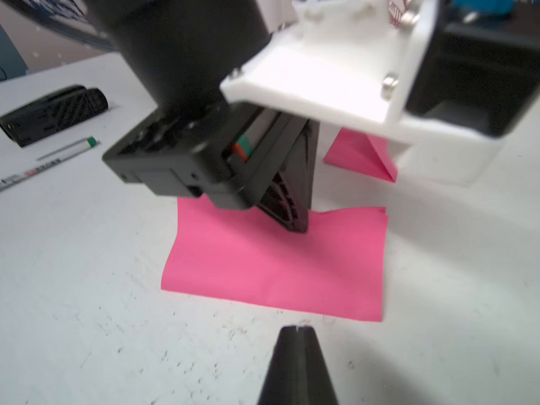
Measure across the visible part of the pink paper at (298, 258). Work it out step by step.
True size ≈ 15.2 cm
Opposite edges: (171, 250), (383, 264)
Apparent size = sqrt((383 - 171)^2 + (264 - 250)^2) = 212 px
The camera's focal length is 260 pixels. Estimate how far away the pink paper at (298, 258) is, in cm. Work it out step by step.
Depth = focal length * true size / apparent size = 260 * 15.2 / 212 = 18.6 cm
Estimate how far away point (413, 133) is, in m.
0.08
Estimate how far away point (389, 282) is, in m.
0.19
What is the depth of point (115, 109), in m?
0.36
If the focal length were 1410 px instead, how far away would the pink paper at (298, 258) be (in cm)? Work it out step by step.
Depth = focal length * true size / apparent size = 1410 * 15.2 / 212 = 101.1 cm
